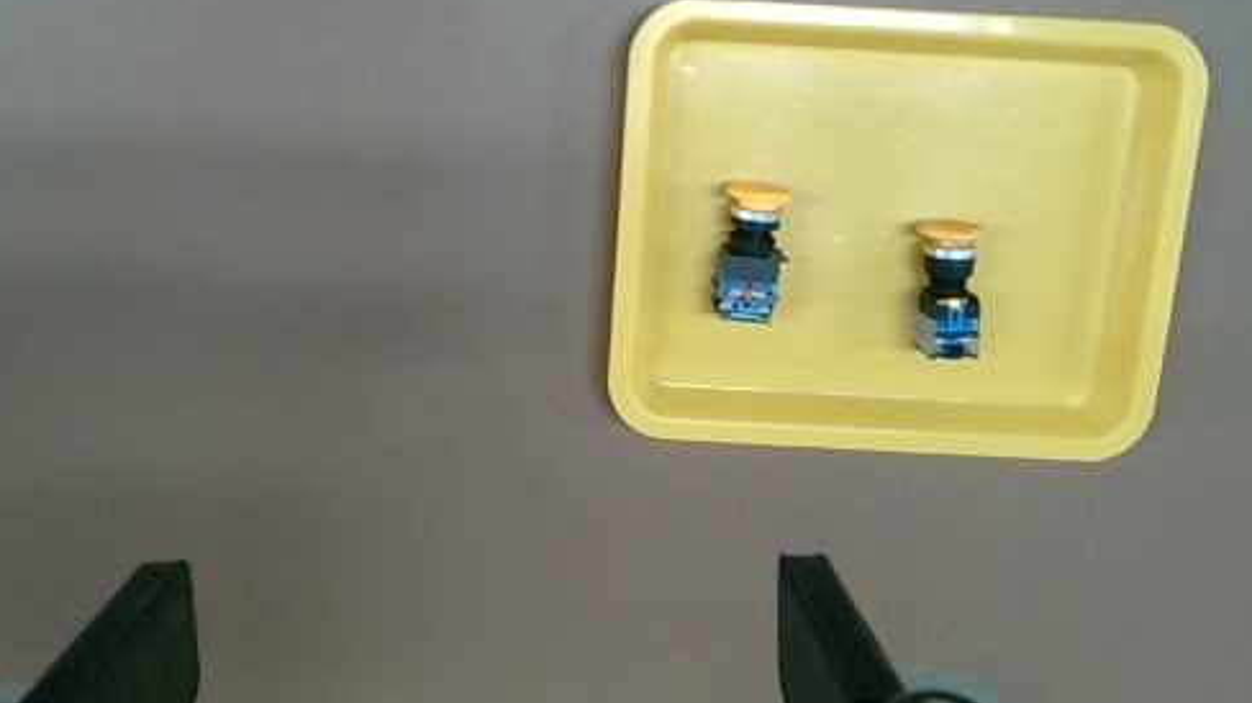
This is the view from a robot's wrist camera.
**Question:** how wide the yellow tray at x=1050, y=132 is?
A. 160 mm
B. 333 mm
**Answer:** B

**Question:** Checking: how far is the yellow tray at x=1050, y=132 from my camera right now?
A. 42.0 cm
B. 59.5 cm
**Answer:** B

